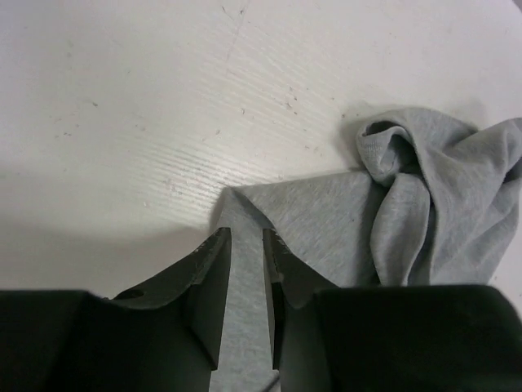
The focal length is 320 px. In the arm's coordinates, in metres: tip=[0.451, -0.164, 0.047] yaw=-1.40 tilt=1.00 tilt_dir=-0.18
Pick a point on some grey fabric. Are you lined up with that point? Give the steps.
Grey fabric: pixel (428, 216)
Going straight down, the gripper lands at: (219, 231)
Gap right in the picture ≈ 0.138 m
Gap up in the picture ≈ 0.007 m
Picture right, in the arm's axes = (cos(yaw), sin(yaw)) = (cos(-1.40), sin(-1.40)) = (0.170, -0.985)
Picture up, in the arm's axes = (-sin(yaw), cos(yaw)) = (0.985, 0.170)
Move = gap right · picture right + gap up · picture up = 0.138 · (0.170, -0.985) + 0.007 · (0.985, 0.170) = (0.030, -0.135) m
Goal = tip + move = (0.451, -0.164) + (0.030, -0.135) = (0.481, -0.299) m
Length of the move = √(0.030² + (-0.135)²) = 0.138 m
Lined up (within 0.02 m)? 0.138 ≥ 0.02, so no
